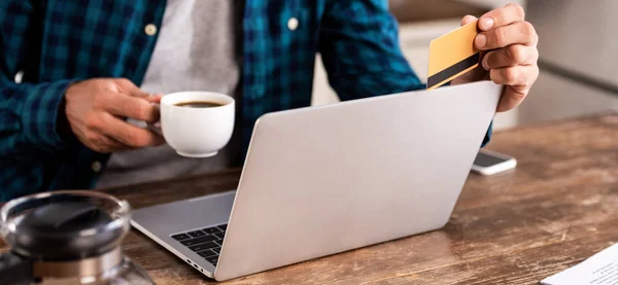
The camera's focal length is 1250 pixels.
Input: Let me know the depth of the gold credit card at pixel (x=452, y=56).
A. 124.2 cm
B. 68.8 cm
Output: A
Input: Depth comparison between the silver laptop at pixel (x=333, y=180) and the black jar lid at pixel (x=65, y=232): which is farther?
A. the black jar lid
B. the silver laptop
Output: B
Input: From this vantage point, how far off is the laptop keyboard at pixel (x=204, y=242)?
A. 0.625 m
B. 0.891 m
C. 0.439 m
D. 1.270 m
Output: D
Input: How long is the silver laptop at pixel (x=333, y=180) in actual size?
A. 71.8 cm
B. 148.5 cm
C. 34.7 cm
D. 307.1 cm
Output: C
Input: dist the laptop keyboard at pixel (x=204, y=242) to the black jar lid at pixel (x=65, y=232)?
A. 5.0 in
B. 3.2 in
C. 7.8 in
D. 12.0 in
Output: D
